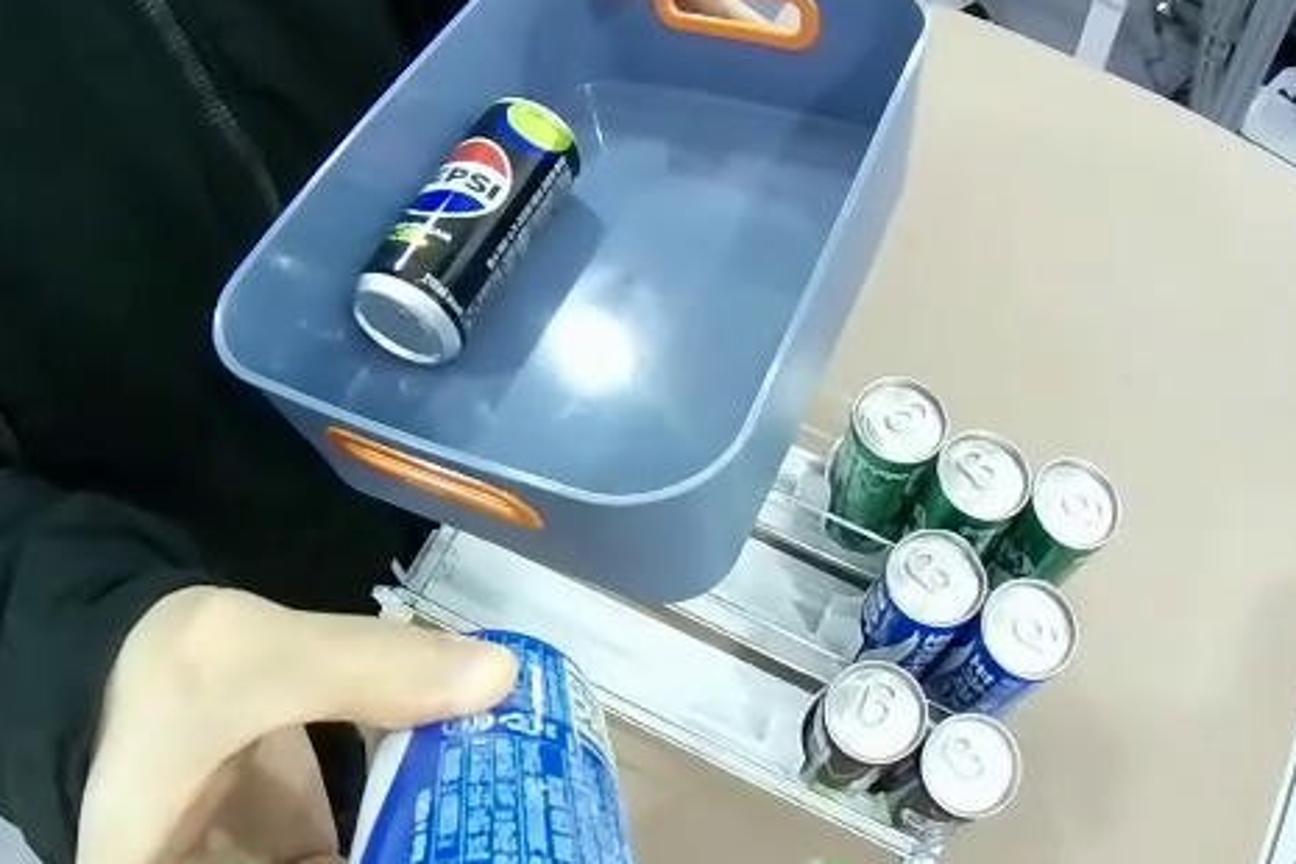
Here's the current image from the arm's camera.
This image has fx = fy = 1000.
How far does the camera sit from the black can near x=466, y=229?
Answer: About 0.380 metres.
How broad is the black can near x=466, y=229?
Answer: About 0.046 metres.
